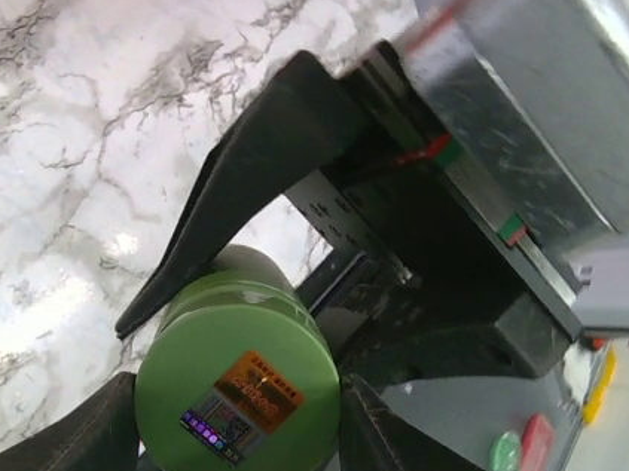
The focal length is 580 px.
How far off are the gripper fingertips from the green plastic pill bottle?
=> Roughly 1.5 centimeters.
